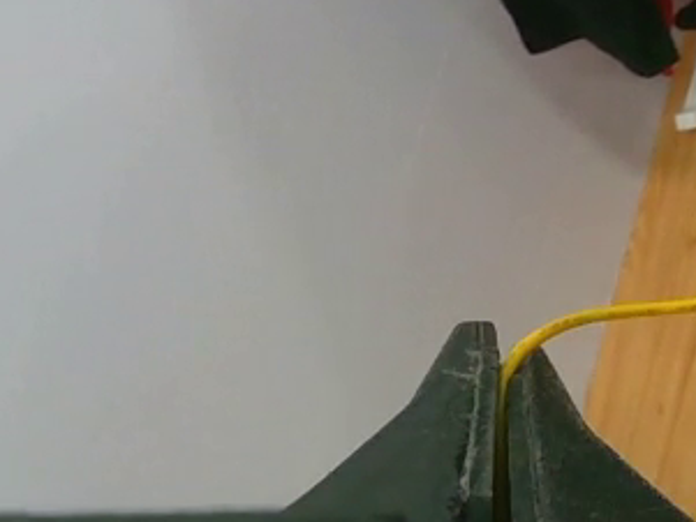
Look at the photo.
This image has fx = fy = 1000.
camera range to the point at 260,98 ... 759 millimetres
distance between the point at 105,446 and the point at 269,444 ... 115 millimetres
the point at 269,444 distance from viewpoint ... 749 millimetres
